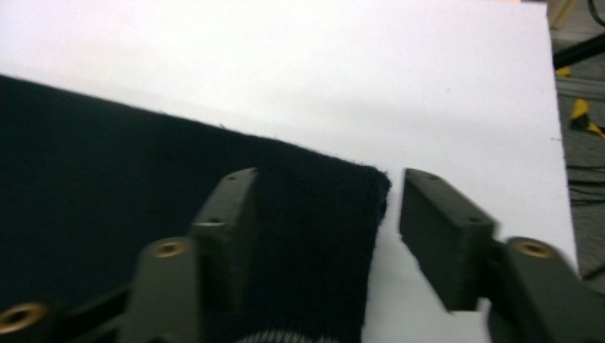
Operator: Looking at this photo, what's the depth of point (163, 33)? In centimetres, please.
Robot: Close to 22.1 centimetres.
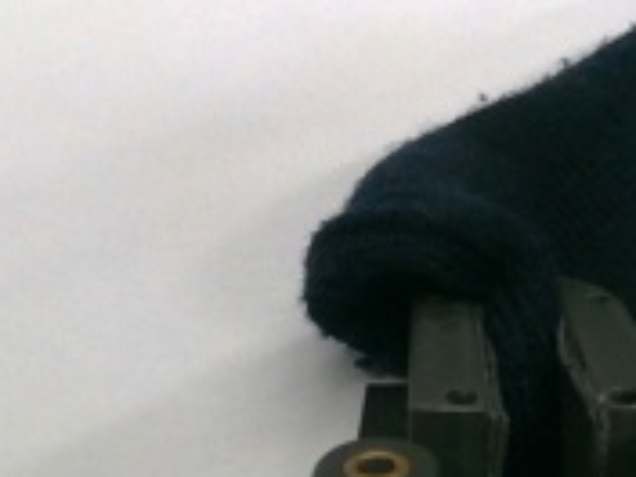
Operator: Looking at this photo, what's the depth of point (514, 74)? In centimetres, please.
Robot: Close to 14.8 centimetres.
